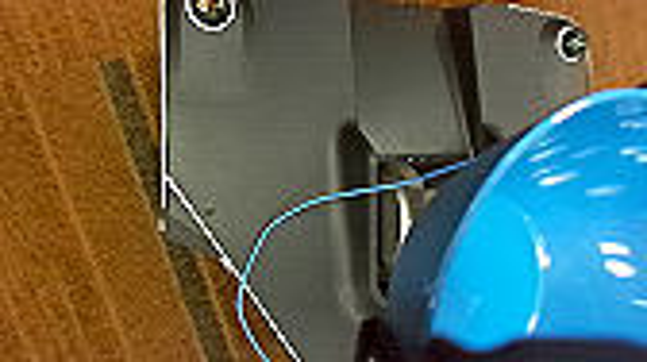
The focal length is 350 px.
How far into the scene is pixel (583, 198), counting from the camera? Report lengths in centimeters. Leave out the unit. 16.2
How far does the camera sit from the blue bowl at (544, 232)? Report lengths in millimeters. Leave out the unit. 175
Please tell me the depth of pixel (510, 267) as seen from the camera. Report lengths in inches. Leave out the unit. 6.8
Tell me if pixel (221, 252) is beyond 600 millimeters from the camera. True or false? false
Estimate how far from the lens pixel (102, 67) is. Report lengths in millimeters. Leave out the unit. 620
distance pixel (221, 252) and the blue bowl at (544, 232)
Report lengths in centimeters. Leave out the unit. 29.8
